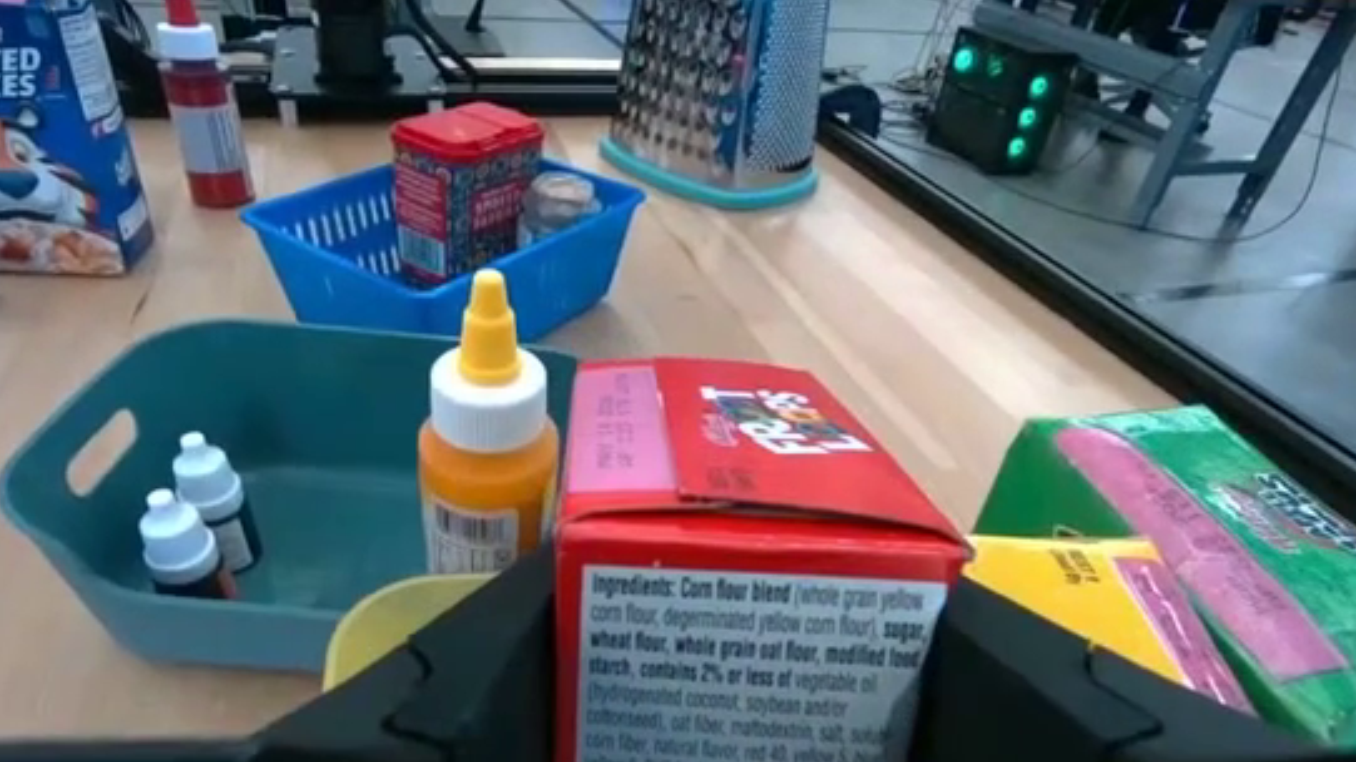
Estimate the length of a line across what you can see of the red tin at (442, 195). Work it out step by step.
Physical size ≈ 6.3 cm
Endpoints: (392, 195), (527, 195)
Size in the image = 527 - 392 = 135 px
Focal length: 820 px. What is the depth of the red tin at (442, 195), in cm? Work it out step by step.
Distance = focal length × physical size / size in the image = 820 × 6.3 / 135 = 38.3 cm
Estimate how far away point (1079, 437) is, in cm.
14.4
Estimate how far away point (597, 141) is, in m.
0.635
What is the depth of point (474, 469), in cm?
18.7
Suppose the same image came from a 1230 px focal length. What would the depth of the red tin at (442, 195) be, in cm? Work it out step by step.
Distance = focal length × physical size / size in the image = 1230 × 6.3 / 135 = 57.4 cm
